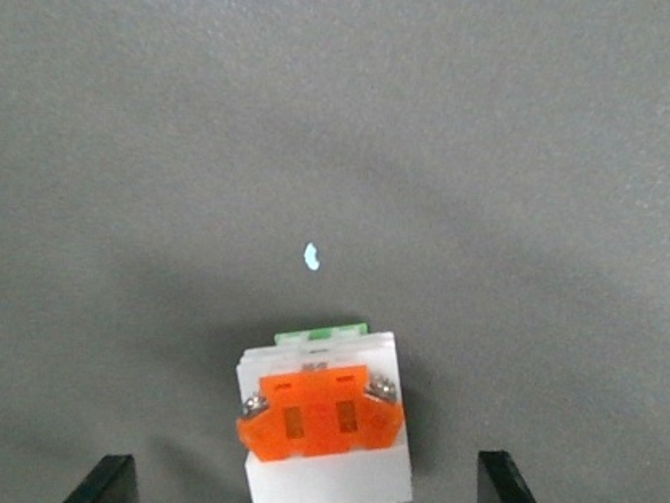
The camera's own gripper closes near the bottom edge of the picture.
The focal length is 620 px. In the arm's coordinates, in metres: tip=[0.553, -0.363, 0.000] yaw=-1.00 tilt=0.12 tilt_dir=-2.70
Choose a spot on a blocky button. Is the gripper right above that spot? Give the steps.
Blocky button: at (320, 447)
Spot straight below the gripper: (309, 497)
Offset right in the image ≈ 0.006 m
Offset up in the image ≈ 0.027 m
Image right, in the arm's axes = (cos(yaw), sin(yaw)) = (cos(-1.00), sin(-1.00)) = (0.540, -0.841)
Image up, in the arm's axes = (-sin(yaw), cos(yaw)) = (0.841, 0.540)
Move = offset right × image right + offset up × image up = 0.006 × (0.540, -0.841) + 0.027 × (0.841, 0.540) = (0.026, 0.010) m
Goal = tip + move = (0.553, -0.363) + (0.026, 0.010) = (0.579, -0.353) m
Length of the move = √(0.026² + 0.010²) = 0.028 m
Lined up (within 0.02 m)? 0.028 ≥ 0.02, so no
